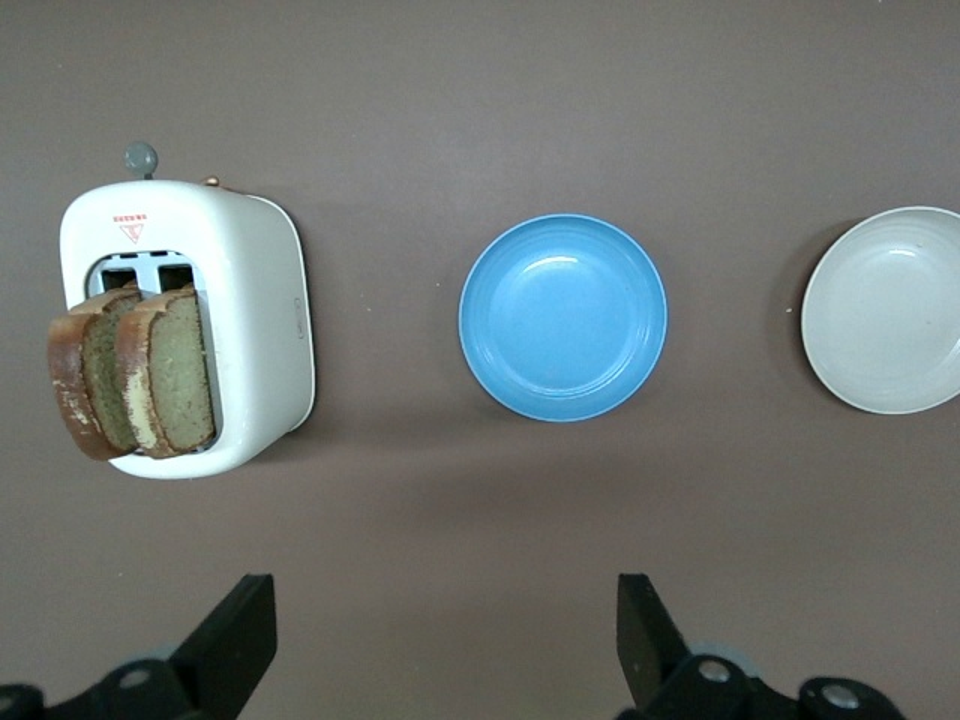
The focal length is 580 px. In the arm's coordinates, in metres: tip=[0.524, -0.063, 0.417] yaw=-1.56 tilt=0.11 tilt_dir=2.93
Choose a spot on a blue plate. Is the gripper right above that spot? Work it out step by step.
Blue plate: pixel (564, 299)
Going straight down, the gripper lands at: (484, 348)
Offset right in the image ≈ 0.078 m
Offset up in the image ≈ 0.045 m
Image right, in the arm's axes = (cos(yaw), sin(yaw)) = (cos(-1.56), sin(-1.56)) = (0.011, -1.000)
Image up, in the arm's axes = (-sin(yaw), cos(yaw)) = (1.000, 0.011)
Move = offset right × image right + offset up × image up = 0.078 × (0.011, -1.000) + 0.045 × (1.000, 0.011) = (0.046, -0.078) m
New position = tip + move = (0.524, -0.063) + (0.046, -0.078) = (0.570, -0.141) m
Distance to move = √(0.046² + (-0.078)²) = 0.091 m
Lined up (within 0.02 m)? 0.091 ≥ 0.02, so no
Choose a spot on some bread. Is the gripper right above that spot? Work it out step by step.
Bread: pixel (81, 336)
Going straight down, the gripper lands at: (484, 348)
Offset right in the image ≈ -0.245 m
Offset up in the image ≈ 0.047 m
Image right, in the arm's axes = (cos(yaw), sin(yaw)) = (cos(-1.56), sin(-1.56)) = (0.011, -1.000)
Image up, in the arm's axes = (-sin(yaw), cos(yaw)) = (1.000, 0.011)
Move = offset right × image right + offset up × image up = -0.245 × (0.011, -1.000) + 0.047 × (1.000, 0.011) = (0.044, 0.246) m
New position = tip + move = (0.524, -0.063) + (0.044, 0.246) = (0.568, 0.183) m
Distance to move = √(0.044² + 0.246²) = 0.250 m
Lined up (within 0.02 m)? 0.250 ≥ 0.02, so no
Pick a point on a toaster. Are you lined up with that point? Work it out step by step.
Toaster: pixel (158, 233)
Going straight down, the gripper lands at: (484, 348)
Offset right in the image ≈ -0.225 m
Offset up in the image ≈ 0.111 m
Image right, in the arm's axes = (cos(yaw), sin(yaw)) = (cos(-1.56), sin(-1.56)) = (0.011, -1.000)
Image up, in the arm's axes = (-sin(yaw), cos(yaw)) = (1.000, 0.011)
Move = offset right × image right + offset up × image up = -0.225 × (0.011, -1.000) + 0.111 × (1.000, 0.011) = (0.109, 0.226) m
New position = tip + move = (0.524, -0.063) + (0.109, 0.226) = (0.633, 0.163) m
Distance to move = √(0.109² + 0.226²) = 0.251 m
Lined up (within 0.02 m)? 0.251 ≥ 0.02, so no
